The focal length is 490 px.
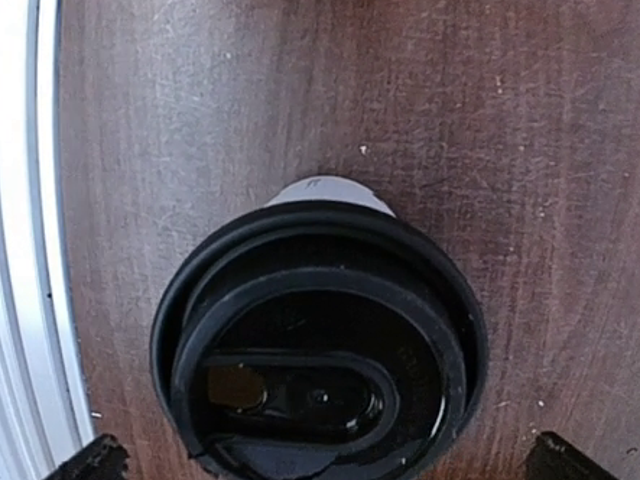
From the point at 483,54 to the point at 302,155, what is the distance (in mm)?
95

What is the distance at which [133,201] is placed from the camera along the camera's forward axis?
23.2cm

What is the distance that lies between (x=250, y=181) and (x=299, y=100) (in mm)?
44

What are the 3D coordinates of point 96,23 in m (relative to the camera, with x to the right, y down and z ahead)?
(-0.109, -0.103, 0.204)

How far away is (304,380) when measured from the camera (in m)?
0.11

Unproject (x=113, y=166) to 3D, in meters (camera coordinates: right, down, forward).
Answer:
(-0.102, -0.035, 0.226)

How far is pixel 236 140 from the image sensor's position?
8.68 inches

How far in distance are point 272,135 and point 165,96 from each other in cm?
5.4

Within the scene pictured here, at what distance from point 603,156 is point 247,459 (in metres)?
0.21

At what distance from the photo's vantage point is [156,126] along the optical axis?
21.9 cm

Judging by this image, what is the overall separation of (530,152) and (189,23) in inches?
6.71

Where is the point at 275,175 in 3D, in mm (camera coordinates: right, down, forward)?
(-21, -30, 225)

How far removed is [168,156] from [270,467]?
0.16 metres

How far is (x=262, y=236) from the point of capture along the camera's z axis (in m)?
0.11

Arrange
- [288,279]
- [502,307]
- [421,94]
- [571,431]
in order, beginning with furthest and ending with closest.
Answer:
[571,431], [502,307], [421,94], [288,279]

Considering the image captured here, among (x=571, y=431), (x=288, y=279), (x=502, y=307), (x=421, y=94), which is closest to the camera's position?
(x=288, y=279)

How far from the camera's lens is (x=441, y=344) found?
0.345ft

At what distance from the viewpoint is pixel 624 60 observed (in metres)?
0.20

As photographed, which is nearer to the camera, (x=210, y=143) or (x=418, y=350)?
(x=418, y=350)

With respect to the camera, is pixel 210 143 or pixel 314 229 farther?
pixel 210 143

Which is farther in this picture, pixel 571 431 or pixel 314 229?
pixel 571 431

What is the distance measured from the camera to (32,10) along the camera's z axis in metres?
0.20

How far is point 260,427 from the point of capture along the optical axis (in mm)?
115
